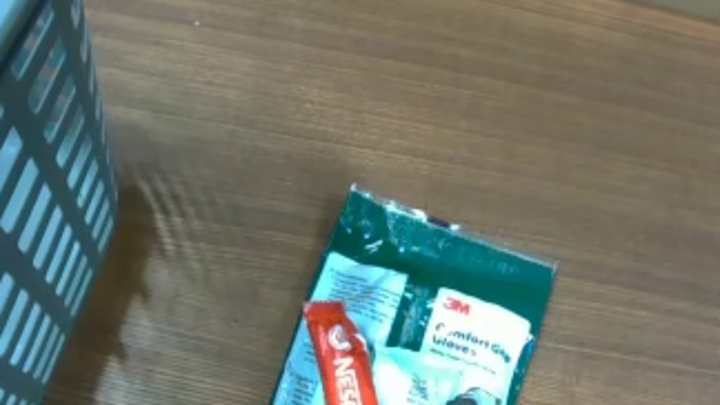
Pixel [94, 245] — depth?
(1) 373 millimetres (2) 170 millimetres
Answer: (1) 373 millimetres
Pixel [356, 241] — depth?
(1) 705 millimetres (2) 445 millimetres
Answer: (2) 445 millimetres
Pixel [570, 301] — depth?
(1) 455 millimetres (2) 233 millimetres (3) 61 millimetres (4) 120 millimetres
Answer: (1) 455 millimetres
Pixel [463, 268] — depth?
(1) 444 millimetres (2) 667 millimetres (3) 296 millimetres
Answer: (1) 444 millimetres
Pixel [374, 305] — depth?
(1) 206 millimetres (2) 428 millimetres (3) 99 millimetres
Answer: (2) 428 millimetres
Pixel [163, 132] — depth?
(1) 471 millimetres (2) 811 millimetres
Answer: (1) 471 millimetres
